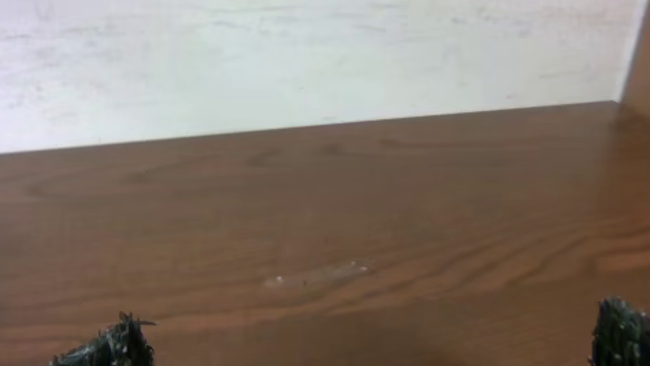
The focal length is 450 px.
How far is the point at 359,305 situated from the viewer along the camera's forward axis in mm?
331

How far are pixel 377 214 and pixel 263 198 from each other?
0.122 m

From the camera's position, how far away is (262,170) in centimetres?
52.4

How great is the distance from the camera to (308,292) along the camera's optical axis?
1.134 feet

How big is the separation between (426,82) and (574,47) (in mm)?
229

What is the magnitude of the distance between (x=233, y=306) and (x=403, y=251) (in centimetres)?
14.8

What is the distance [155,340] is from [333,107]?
1.305 feet

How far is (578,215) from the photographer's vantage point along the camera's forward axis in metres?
0.413

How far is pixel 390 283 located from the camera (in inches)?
13.74

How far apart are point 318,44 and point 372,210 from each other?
0.254 metres

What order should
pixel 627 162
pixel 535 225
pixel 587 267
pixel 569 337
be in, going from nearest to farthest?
1. pixel 569 337
2. pixel 587 267
3. pixel 535 225
4. pixel 627 162

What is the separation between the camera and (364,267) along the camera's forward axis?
1.205 ft

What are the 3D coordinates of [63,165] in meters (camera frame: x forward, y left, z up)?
(0.556, 0.312, 0.021)

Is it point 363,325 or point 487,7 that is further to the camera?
point 487,7

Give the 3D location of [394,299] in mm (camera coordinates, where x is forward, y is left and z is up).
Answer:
(334, -54, -89)

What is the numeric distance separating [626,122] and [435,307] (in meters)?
0.478

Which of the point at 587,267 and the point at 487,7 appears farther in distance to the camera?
the point at 487,7

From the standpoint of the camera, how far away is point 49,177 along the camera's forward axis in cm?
53.4

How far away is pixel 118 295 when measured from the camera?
357mm

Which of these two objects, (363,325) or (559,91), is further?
(559,91)

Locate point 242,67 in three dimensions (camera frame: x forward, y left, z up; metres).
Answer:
(0.581, 0.103, 0.146)

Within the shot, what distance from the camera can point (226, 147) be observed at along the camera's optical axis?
1.913 feet

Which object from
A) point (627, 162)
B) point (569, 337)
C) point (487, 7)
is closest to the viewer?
point (569, 337)
